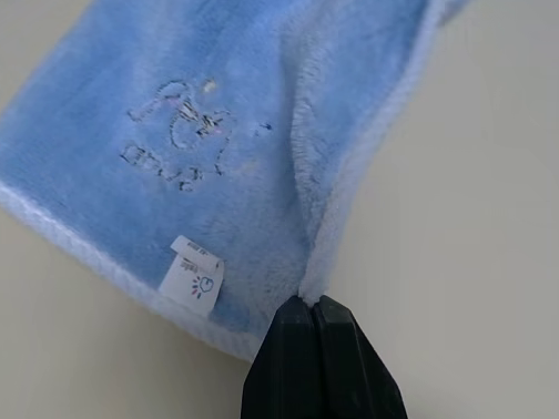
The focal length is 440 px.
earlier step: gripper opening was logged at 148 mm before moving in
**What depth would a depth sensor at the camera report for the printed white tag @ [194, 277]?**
5.9 in

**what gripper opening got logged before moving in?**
the gripper opening was logged at 148 mm.

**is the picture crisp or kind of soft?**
it's a bit soft and blurry, especially around the stitched design.

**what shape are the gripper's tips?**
tapered, narrowing toward the end

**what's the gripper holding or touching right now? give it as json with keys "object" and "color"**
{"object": "fuzzy cloth", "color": "light blue"}

